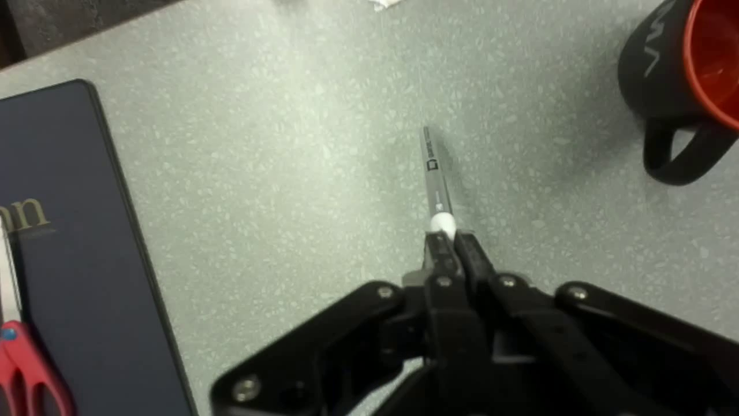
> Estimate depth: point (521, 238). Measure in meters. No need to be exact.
I'd estimate 0.29 m.
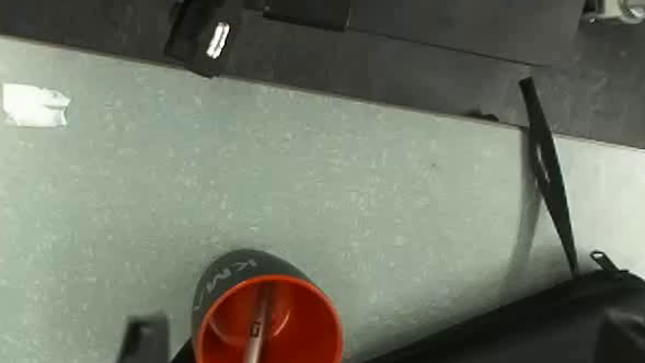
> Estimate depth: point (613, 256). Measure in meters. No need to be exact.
I'd estimate 0.61 m.
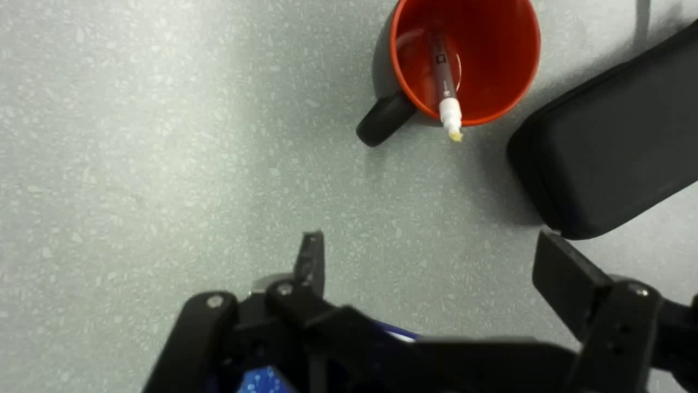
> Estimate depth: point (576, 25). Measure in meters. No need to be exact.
I'd estimate 0.32 m.
